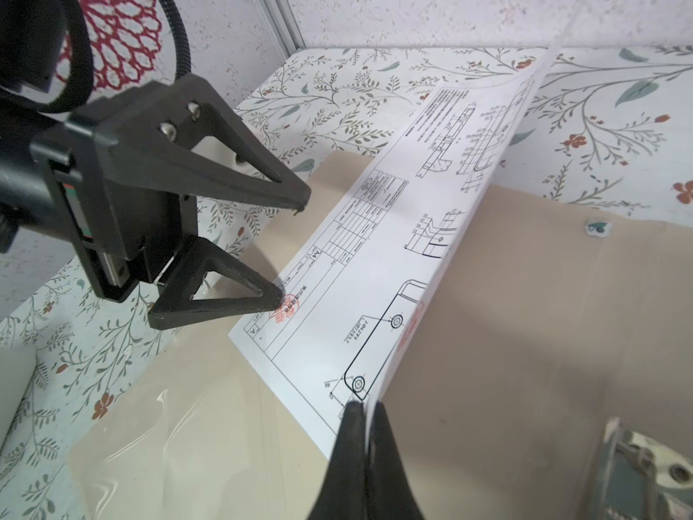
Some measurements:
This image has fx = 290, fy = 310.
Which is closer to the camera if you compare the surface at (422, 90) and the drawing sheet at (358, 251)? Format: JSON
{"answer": "drawing sheet at (358, 251)"}

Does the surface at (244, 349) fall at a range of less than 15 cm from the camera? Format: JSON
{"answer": false}

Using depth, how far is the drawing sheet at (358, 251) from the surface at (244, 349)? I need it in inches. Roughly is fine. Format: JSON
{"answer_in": 4}

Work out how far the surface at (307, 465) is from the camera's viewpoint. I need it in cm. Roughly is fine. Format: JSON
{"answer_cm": 16}

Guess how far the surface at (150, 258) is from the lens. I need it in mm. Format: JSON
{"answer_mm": 189}

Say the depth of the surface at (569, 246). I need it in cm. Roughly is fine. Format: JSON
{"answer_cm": 16}

